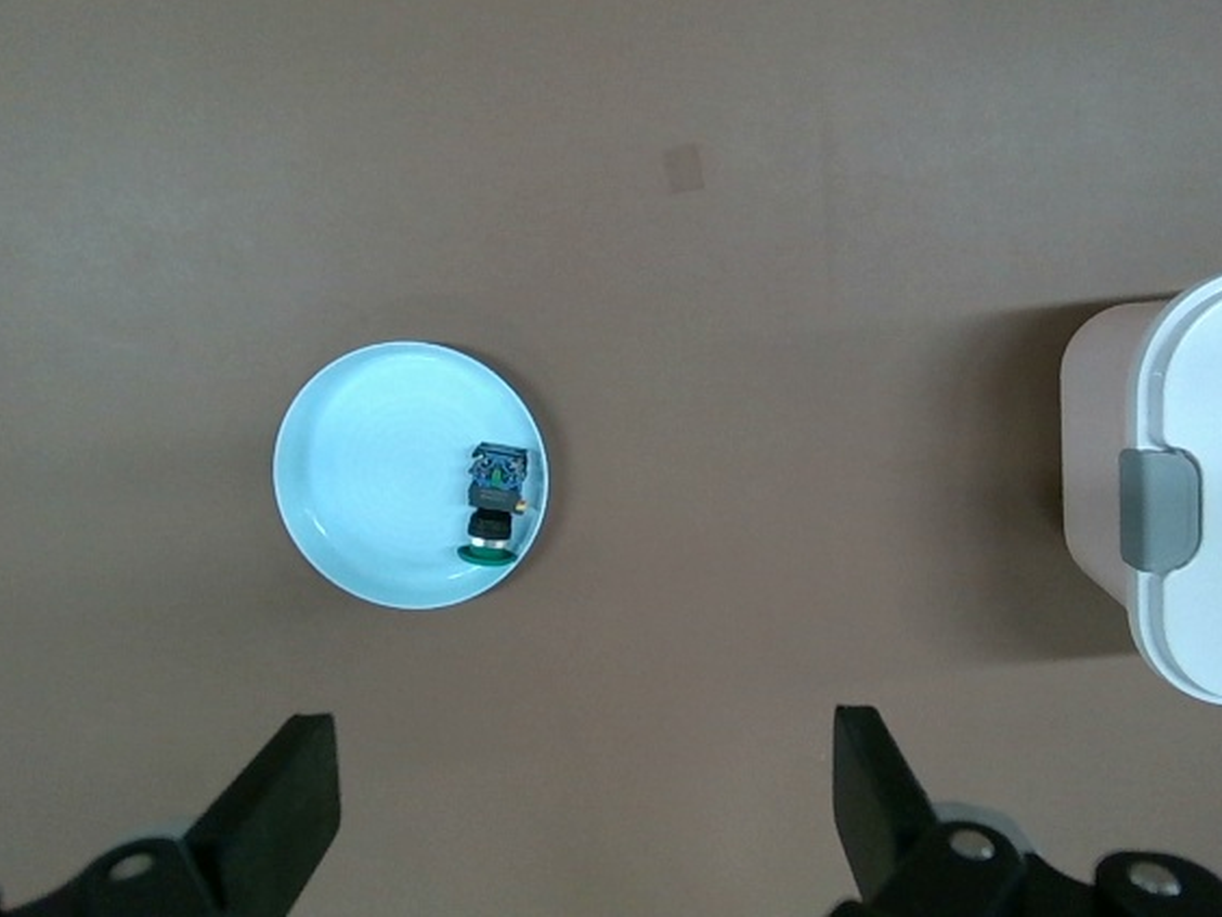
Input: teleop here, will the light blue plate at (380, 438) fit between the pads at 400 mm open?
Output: Yes.
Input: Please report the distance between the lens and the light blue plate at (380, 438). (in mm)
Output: The camera is 579 mm from the light blue plate at (380, 438).
